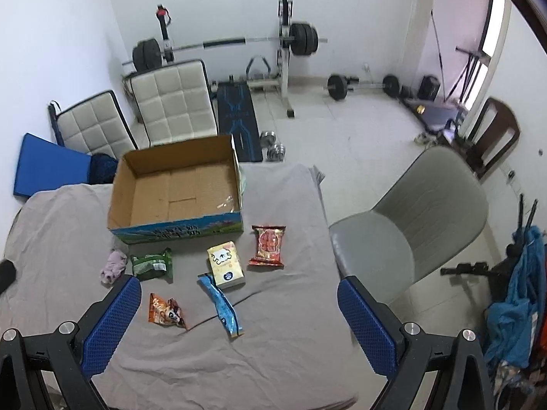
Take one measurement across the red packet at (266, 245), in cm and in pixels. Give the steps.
Physical span ≈ 10.3 cm
Opposite edges: (266, 266), (267, 225)
Span in the image = √((267 − 266)² + (266 − 225)²) = 41 px
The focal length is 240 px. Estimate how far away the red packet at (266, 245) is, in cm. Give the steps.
Depth = focal length × physical span / span in the image = 240 × 10.3 / 41 = 60.3 cm
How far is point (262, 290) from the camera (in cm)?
51.8
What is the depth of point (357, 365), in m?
0.863
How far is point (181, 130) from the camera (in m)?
1.255
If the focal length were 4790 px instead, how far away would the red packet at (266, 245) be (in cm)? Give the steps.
Depth = focal length × physical span / span in the image = 4790 × 10.3 / 41 = 1203.3 cm
